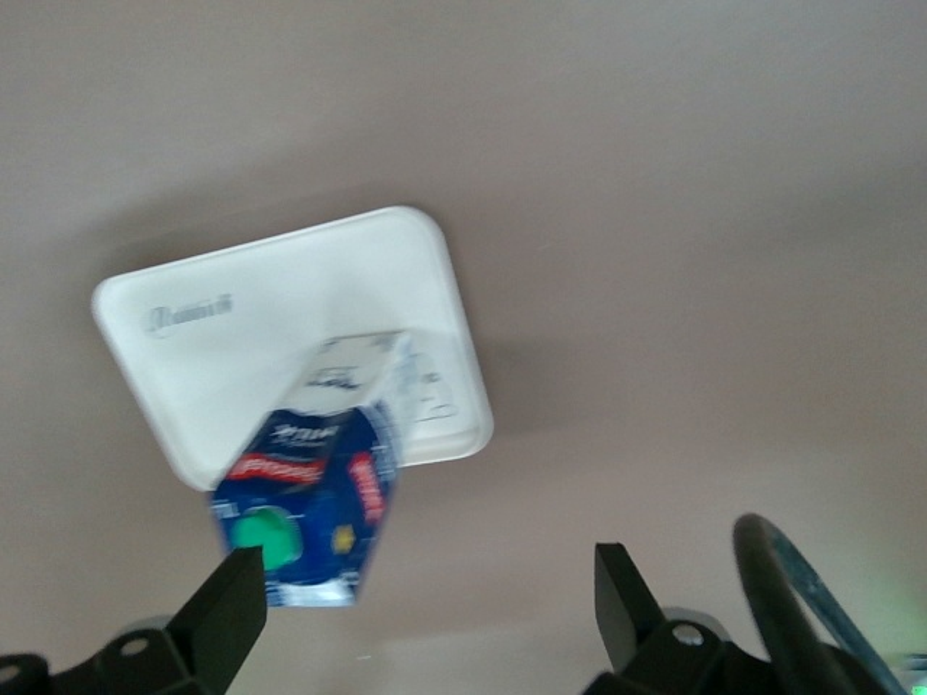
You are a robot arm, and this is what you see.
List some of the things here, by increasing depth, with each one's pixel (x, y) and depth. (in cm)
blue milk carton: [313, 487], 27.7 cm
white plastic tray: [207, 345], 47.2 cm

